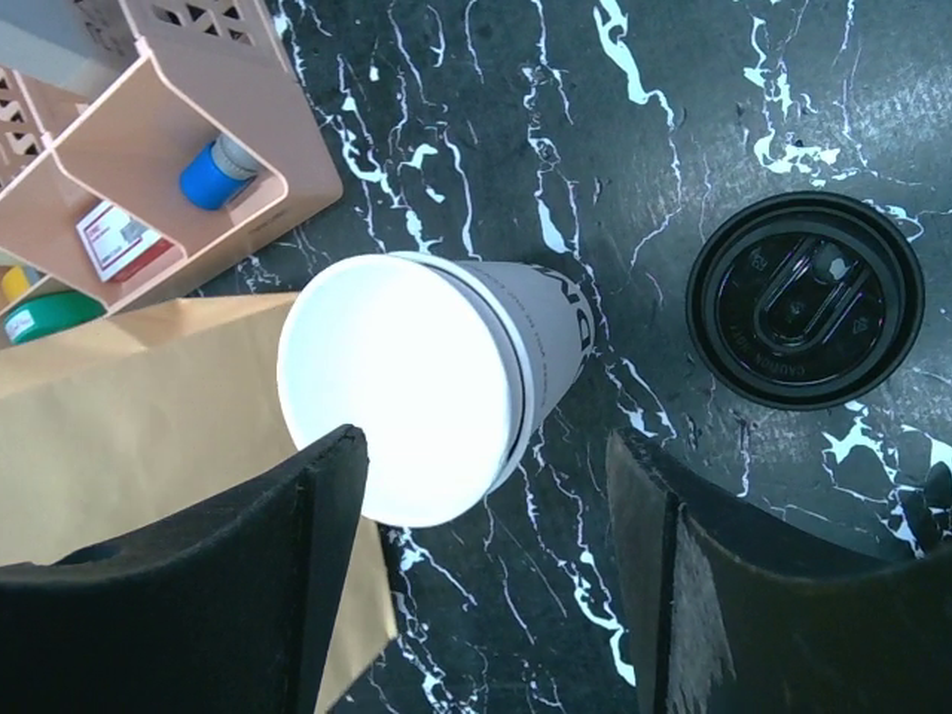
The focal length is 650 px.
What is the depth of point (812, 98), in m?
0.25
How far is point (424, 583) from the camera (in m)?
0.38
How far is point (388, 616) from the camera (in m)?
0.39
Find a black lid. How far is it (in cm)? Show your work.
Location: (805, 298)
Edge pixels: (805, 192), (805, 408)
Apparent size = 408 - 192 = 216 px
Real size ≈ 8.8 cm
Depth = focal length · real size / apparent size = 650 · 8.8 / 216 = 26.5 cm
